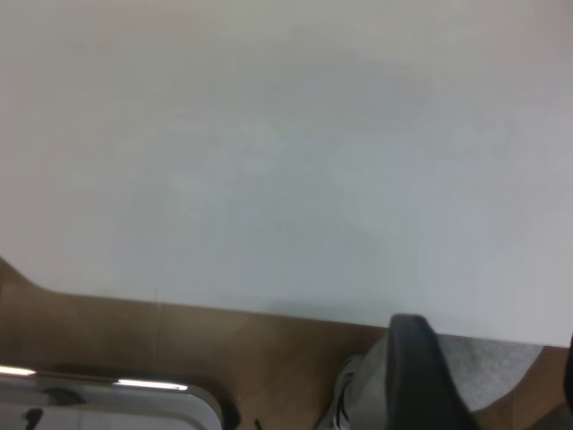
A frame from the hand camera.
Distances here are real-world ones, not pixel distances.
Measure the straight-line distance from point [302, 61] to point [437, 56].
roughly 4.1 inches

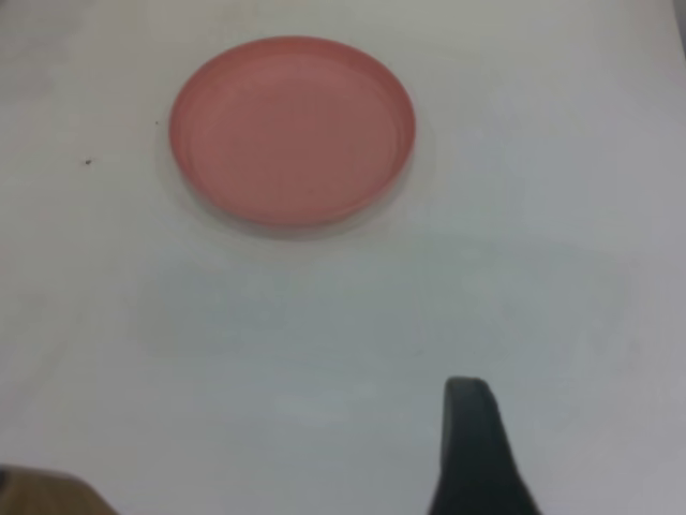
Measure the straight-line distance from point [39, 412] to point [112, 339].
roughly 2.6 inches

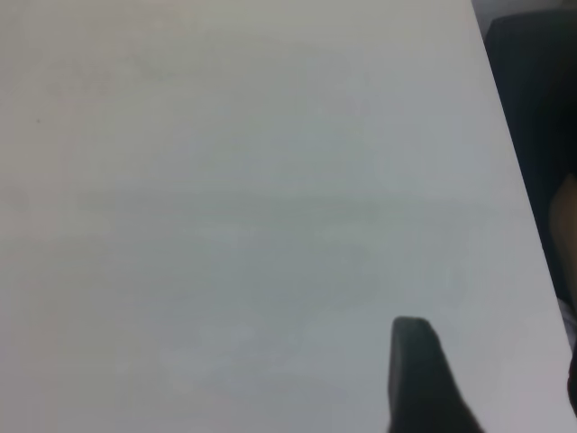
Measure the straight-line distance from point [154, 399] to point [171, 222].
roughly 6.1 inches

